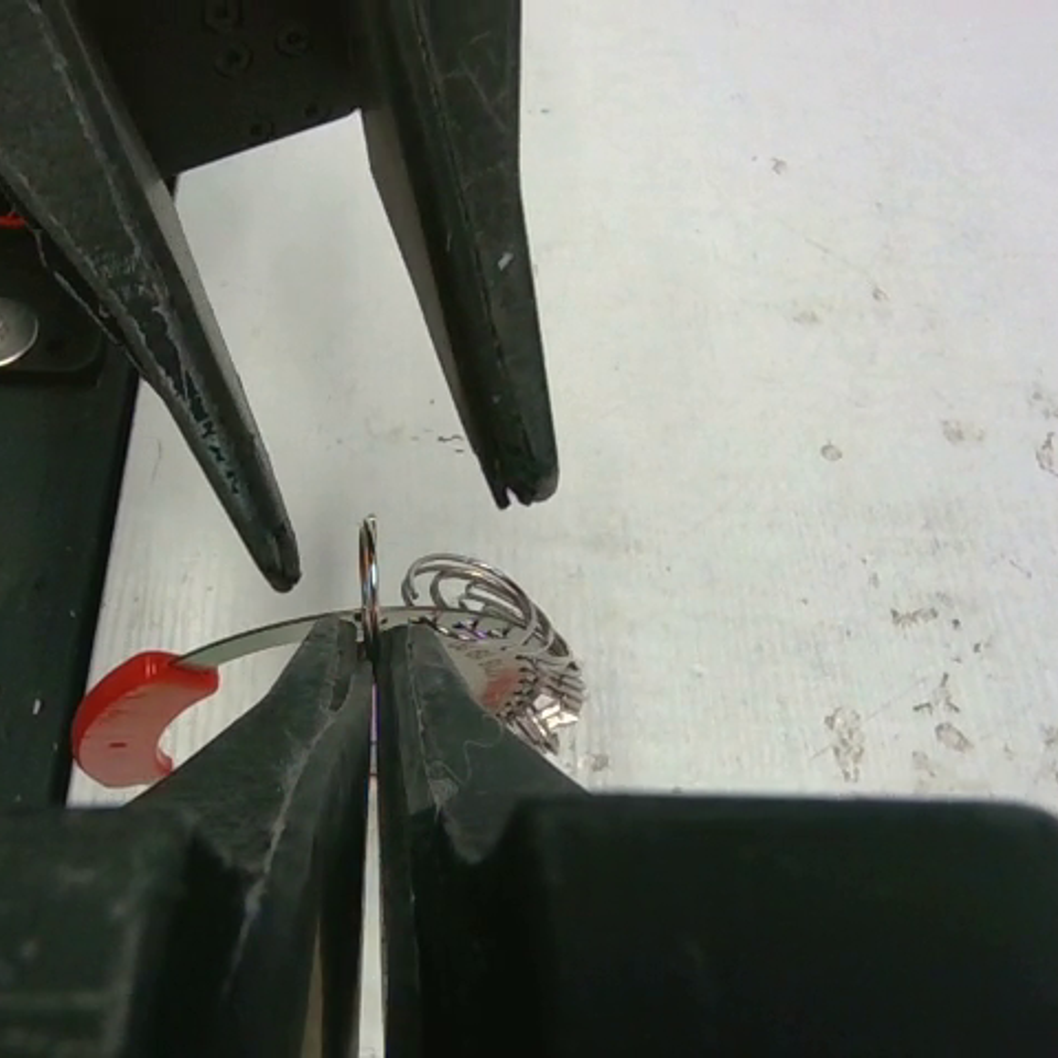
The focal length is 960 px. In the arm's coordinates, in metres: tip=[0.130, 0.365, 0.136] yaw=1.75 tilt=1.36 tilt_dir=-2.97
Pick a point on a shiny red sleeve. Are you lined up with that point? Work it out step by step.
Shiny red sleeve: pixel (137, 717)
Where the gripper would land if lowered vertically: (371, 819)
Offset right in the image ~ -0.045 m
Offset up in the image ~ 0.000 m
Image right, in the arm's axes = (cos(yaw), sin(yaw)) = (cos(1.75), sin(1.75)) = (-0.178, 0.984)
Image up, in the arm's axes = (-sin(yaw), cos(yaw)) = (-0.984, -0.178)
Move = offset right * image right + offset up * image up = -0.045 * (-0.178, 0.984) + 0.000 * (-0.984, -0.178) = (0.008, -0.044) m
New position = tip + move = (0.130, 0.365) + (0.008, -0.044) = (0.138, 0.321) m
Length of the move = sqrt(0.008**2 + (-0.044)**2) = 0.045 m
Lined up (within 0.02 m)? 0.045 >= 0.02, so no
